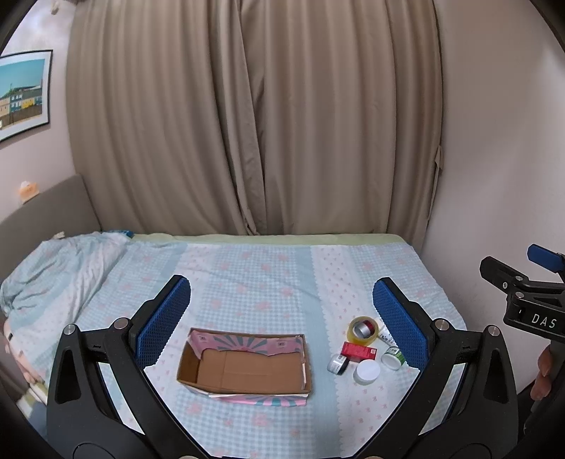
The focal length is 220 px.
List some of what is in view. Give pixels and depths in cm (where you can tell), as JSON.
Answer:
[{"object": "red box", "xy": [358, 352], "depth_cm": 51.4}, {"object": "open cardboard box", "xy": [244, 367], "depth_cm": 50.8}, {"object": "bunched blanket", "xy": [53, 275]}, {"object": "headboard", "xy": [46, 208]}]

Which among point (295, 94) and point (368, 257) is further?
point (368, 257)

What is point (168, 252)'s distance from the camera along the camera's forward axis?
1016 mm

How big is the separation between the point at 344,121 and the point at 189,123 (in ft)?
2.294

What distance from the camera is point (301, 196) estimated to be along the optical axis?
1030mm

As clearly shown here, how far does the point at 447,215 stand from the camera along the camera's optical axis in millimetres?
867

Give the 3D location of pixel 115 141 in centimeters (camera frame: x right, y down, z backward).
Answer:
(-94.4, -44.8, -90.4)

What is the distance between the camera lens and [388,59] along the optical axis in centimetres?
67.8

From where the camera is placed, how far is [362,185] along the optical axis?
0.974m

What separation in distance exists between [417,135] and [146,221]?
1540 mm

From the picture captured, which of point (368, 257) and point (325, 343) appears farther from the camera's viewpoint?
point (368, 257)

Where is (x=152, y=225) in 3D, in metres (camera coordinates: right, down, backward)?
(-0.762, 0.028, -1.114)

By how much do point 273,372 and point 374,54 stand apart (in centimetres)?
124.5

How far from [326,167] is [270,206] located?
0.337m

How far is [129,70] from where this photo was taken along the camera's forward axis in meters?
0.740

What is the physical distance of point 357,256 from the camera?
986 mm

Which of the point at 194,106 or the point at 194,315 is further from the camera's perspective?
the point at 194,106

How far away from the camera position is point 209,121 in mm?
860
